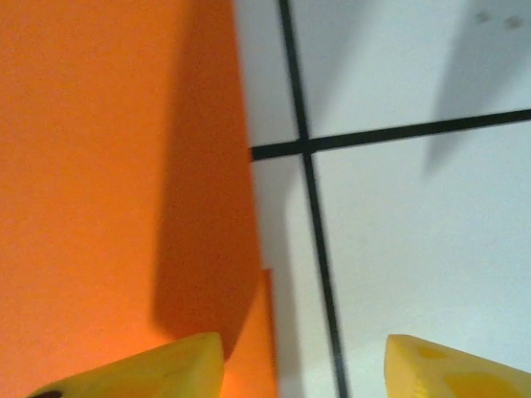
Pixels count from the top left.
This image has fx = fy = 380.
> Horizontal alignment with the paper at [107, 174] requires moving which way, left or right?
left
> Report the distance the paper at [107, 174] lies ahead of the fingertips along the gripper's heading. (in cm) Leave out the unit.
1.9
